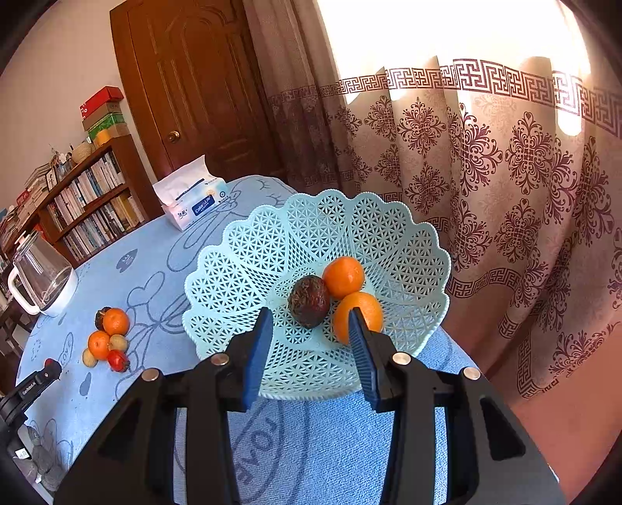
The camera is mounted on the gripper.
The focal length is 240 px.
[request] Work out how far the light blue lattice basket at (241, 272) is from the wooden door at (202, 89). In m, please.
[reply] Estimated: 1.32 m.
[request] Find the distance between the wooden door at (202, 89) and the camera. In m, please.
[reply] Close to 1.01 m.
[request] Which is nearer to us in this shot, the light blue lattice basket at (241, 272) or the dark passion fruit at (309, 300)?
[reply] The dark passion fruit.
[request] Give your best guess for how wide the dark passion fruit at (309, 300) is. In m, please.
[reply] 0.03 m, roughly.
